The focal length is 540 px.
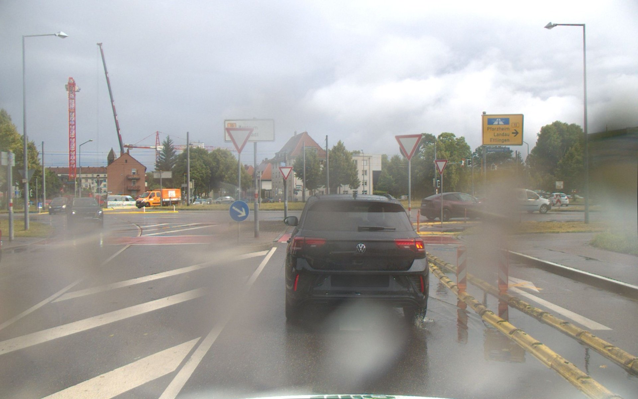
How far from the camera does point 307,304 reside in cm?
603

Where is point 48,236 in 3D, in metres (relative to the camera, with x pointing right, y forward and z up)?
(-12.41, 24.16, -1.74)

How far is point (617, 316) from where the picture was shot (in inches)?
282

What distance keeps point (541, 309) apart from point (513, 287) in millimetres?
2150

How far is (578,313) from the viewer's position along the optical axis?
7.25 m

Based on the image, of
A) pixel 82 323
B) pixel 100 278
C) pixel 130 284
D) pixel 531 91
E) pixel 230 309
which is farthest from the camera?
pixel 531 91

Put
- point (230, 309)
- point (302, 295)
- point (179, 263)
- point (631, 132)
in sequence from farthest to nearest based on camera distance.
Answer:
point (631, 132) > point (179, 263) > point (230, 309) > point (302, 295)

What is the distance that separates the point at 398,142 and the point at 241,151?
4.61m

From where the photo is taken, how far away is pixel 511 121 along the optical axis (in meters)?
19.7

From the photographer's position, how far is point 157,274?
1085 centimetres

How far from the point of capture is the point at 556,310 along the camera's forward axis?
774cm

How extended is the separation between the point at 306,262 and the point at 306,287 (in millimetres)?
270

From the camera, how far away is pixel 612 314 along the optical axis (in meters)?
7.23

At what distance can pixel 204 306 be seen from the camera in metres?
7.61

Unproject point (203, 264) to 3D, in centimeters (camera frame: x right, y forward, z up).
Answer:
(-274, 1220, -147)

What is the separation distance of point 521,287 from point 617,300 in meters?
1.56

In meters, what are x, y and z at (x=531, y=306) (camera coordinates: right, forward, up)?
(3.17, 8.19, -1.60)

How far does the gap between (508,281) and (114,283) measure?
7.37 meters

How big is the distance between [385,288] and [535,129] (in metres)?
15.4

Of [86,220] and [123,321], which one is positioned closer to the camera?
[123,321]

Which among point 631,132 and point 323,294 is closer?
point 323,294

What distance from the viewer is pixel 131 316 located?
7.02 m

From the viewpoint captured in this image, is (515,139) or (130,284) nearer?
(130,284)
